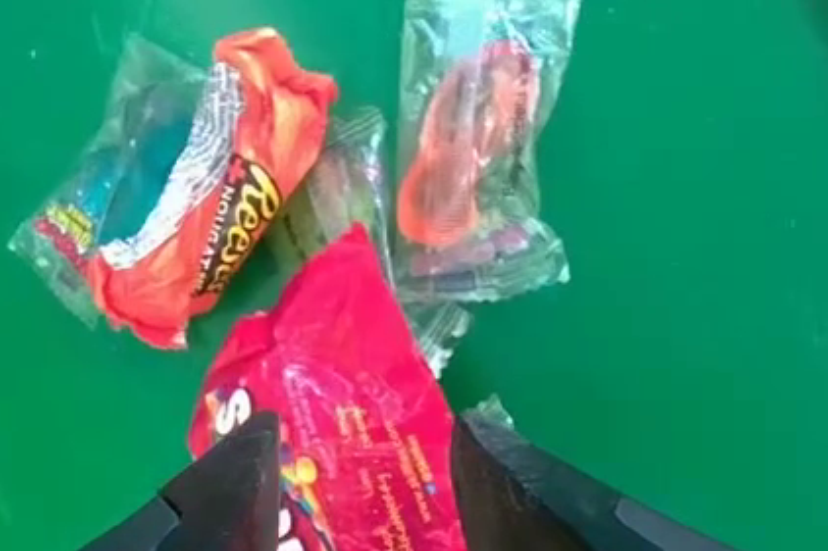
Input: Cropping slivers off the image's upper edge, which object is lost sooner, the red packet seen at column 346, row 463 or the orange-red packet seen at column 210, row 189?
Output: the orange-red packet
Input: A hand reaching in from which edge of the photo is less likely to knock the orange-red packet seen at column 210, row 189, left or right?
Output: right
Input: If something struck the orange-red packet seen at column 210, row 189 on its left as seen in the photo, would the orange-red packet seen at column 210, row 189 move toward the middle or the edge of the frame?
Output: the middle
